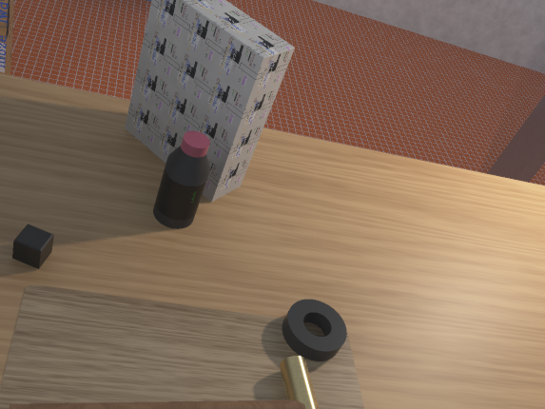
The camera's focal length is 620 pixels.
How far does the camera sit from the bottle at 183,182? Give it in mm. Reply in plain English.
Looking through the camera, the bottle at 183,182 is about 682 mm away.
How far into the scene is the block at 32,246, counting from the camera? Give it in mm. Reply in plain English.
The distance from the camera to the block at 32,246 is 604 mm.
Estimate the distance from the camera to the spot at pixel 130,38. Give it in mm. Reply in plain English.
The distance between the lens and the spot at pixel 130,38 is 2778 mm.
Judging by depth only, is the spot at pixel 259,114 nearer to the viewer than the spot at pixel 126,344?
no
